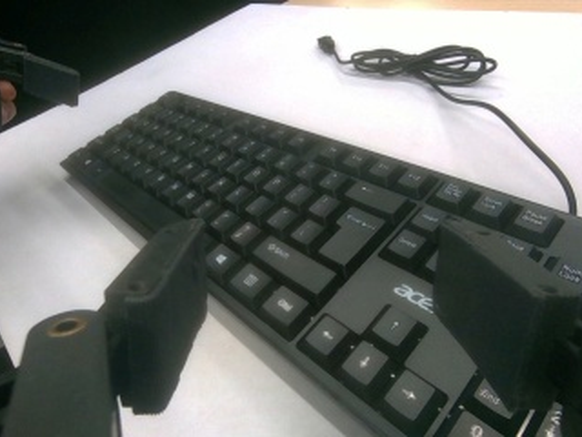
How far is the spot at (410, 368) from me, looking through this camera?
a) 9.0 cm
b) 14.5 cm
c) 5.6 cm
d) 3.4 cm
b) 14.5 cm
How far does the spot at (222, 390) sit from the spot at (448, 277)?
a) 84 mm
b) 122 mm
b) 122 mm
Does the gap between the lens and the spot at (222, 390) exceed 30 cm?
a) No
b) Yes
a) No
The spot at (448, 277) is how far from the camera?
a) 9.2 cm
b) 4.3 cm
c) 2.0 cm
a) 9.2 cm
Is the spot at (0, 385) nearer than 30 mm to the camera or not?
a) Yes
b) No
b) No
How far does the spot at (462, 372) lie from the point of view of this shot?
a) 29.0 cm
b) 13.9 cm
b) 13.9 cm
